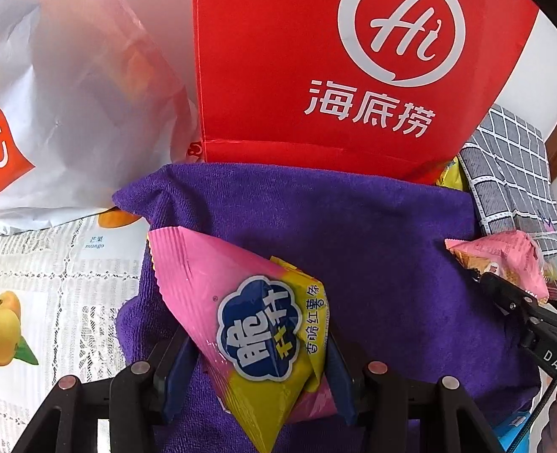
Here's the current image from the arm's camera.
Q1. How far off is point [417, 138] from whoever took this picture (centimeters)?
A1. 17.4

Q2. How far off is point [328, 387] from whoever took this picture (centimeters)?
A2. 9.1

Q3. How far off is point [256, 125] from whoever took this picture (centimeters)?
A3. 16.2

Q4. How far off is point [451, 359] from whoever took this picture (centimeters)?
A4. 15.3

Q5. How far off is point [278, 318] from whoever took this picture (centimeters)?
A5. 8.9

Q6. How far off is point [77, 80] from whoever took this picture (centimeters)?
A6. 8.6

